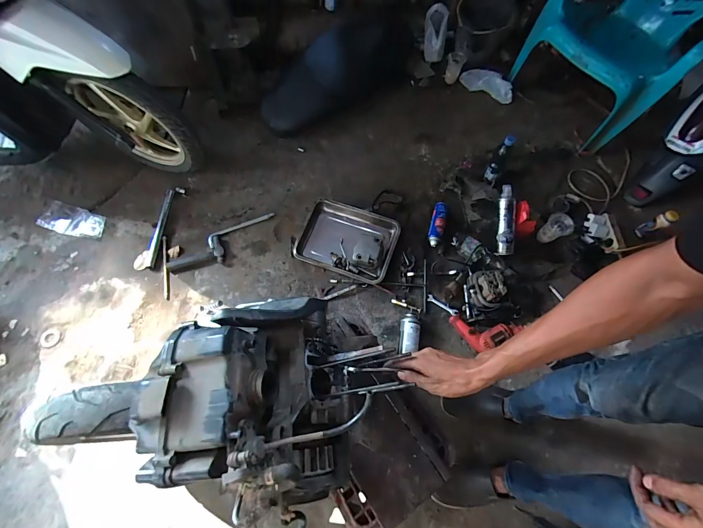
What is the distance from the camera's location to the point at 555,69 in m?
1.515

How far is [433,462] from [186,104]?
1.743 m

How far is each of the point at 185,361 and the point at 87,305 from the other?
0.898 m

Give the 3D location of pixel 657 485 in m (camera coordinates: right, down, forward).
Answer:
(0.384, 0.278, 0.408)

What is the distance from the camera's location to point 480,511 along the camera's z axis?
2.972 ft

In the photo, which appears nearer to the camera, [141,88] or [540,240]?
[141,88]

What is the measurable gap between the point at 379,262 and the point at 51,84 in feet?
3.673

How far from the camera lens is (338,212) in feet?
4.140

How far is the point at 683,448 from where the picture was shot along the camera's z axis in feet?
3.155

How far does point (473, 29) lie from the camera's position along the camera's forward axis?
1.369 m

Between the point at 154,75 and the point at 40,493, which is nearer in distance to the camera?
the point at 40,493

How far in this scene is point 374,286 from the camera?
3.816 ft

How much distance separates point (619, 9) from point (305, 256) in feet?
5.275

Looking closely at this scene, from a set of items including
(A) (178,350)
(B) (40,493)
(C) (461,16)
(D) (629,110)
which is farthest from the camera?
(C) (461,16)

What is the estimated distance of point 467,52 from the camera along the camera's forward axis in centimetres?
151.0

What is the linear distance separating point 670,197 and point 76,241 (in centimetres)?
224.4

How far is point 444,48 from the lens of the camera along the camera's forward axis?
1.721 meters

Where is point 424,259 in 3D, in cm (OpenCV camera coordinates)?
(26.7, -1.8, 119.3)

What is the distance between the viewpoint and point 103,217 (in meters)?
1.203

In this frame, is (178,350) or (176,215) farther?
(176,215)

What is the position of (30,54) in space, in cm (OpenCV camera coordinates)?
(-80.6, -52.5, 81.6)

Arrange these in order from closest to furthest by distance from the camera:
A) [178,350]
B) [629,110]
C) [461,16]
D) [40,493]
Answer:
[178,350] < [40,493] < [629,110] < [461,16]

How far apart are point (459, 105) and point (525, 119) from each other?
0.304 metres
